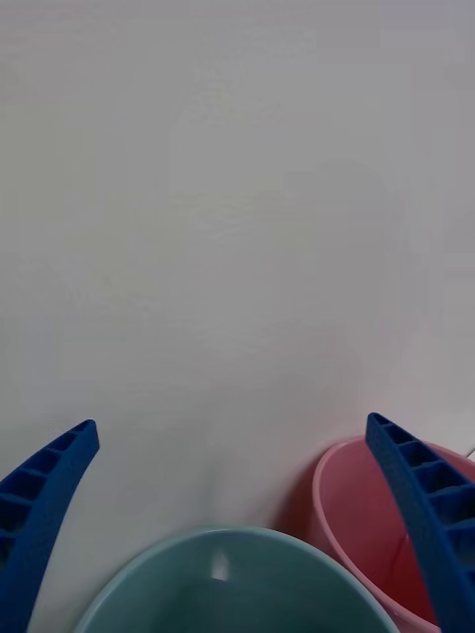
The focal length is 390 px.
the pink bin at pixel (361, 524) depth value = 13.8in.
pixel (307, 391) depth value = 10.7in.
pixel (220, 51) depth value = 6.1in.
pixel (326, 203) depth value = 8.7in.
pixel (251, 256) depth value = 7.9in.
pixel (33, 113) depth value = 4.9in.
